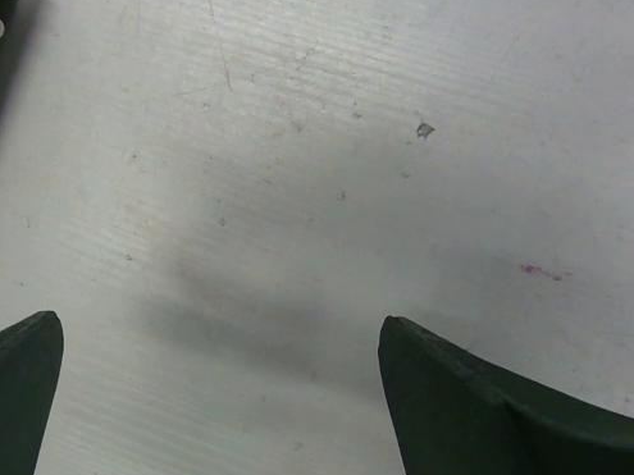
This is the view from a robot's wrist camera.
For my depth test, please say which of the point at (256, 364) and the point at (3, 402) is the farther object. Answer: the point at (256, 364)
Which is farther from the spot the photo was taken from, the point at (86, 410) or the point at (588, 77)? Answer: the point at (86, 410)
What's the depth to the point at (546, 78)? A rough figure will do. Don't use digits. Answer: one hundred seventy-one millimetres
